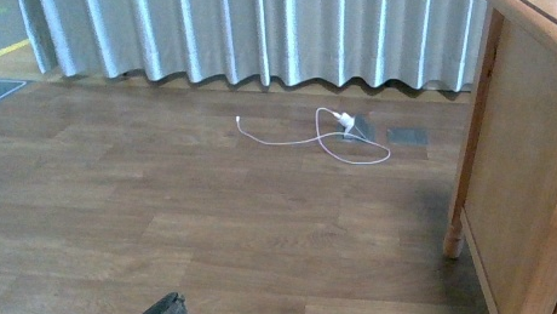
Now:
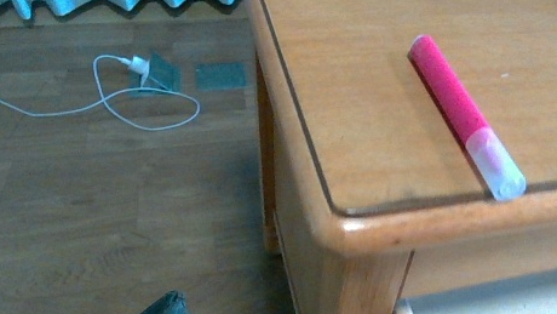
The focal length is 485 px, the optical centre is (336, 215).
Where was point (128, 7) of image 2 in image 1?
[339, 84]
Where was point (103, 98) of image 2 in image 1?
[318, 136]
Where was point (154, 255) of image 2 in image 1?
[351, 242]
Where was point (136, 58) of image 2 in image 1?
[344, 114]
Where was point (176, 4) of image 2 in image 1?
[375, 85]
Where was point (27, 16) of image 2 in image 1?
[267, 83]
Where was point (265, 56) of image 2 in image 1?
[529, 18]
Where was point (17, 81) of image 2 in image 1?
[255, 122]
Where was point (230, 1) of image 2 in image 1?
[419, 87]
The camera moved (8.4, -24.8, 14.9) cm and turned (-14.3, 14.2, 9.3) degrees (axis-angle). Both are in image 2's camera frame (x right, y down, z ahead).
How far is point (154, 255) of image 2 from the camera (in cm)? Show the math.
Same point in image 1: (351, 242)
Lens distortion: small
Corrected for the turn = (351, 242) rotated by (14.3, -14.2, -9.3) degrees = (222, 126)
Shift in y = 126 − 255 = -129 px
Pixels from centre = 126 − 215 = -89 px
Depth = (focal length × move down − pixels from centre × move ahead) ÷ shift = (485 × (-24.8) − (-89) × 14.9) ÷ (-129) = (-12028 − (-1326.1)) ÷ (-129) = -10701.9 ÷ (-129) = 83.0 cm
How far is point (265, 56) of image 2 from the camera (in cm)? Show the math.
Same point in image 1: (529, 18)
Lens distortion: small
Corrected for the turn = (529, 18) rotated by (14.3, -14.2, -9.3) degrees = (371, -147)
Shift in y = -147 − 56 = -203 px
Pixels from centre = -147 − 215 = -362 px
Depth = (focal length × move down − pixels from centre × move ahead) ÷ shift = (485 × (-24.8) − (-362) × 14.9) ÷ (-203) = (-12028 − (-5393.8)) ÷ (-203) = -6634.2 ÷ (-203) = 32.7 cm
